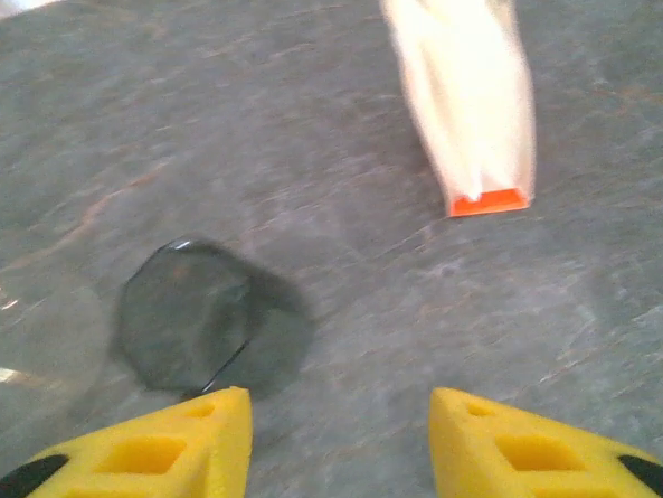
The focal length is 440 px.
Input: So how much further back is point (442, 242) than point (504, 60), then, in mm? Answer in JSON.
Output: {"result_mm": 78}
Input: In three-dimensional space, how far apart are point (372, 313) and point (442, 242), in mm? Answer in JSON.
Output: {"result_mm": 70}
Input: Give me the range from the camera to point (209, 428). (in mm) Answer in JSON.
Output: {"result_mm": 72}
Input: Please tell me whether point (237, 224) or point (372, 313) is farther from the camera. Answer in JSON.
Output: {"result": "point (237, 224)"}
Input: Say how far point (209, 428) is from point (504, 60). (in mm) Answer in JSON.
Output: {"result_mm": 233}
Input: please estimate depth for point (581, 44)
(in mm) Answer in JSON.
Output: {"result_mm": 327}
